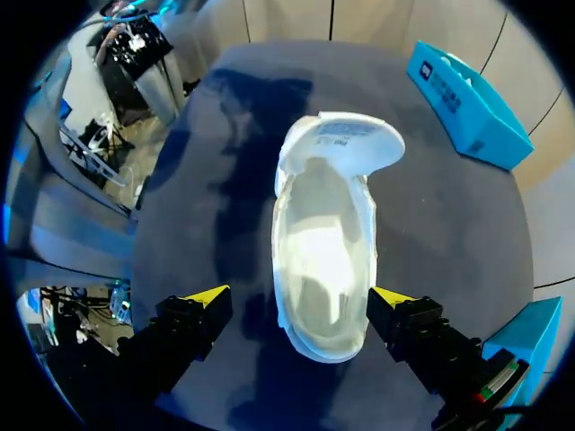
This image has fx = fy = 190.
Query: Depth estimate for the point at 151,302, please. Report lengths in centimeters. No need to be exact.
Result: 21 centimetres
Query: Tell me the distance from the camera to the point at 147,133. Report lengths in centimeters. No need to be exact.
Result: 138 centimetres
Query: I'd like the distance from the camera to the point at 229,118. Report lengths in centimeters. No need to be exact.
Result: 32 centimetres
